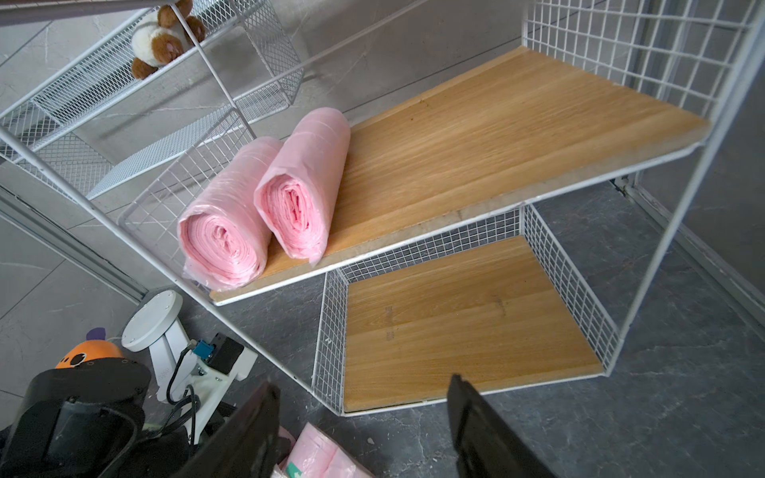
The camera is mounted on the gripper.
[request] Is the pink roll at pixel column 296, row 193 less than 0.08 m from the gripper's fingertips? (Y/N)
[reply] N.
